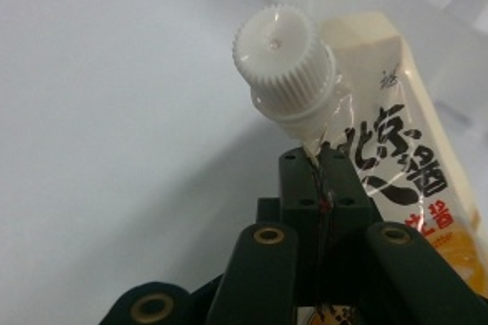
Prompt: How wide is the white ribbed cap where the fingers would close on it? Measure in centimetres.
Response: 2.0

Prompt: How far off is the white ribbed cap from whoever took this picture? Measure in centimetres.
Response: 8.4

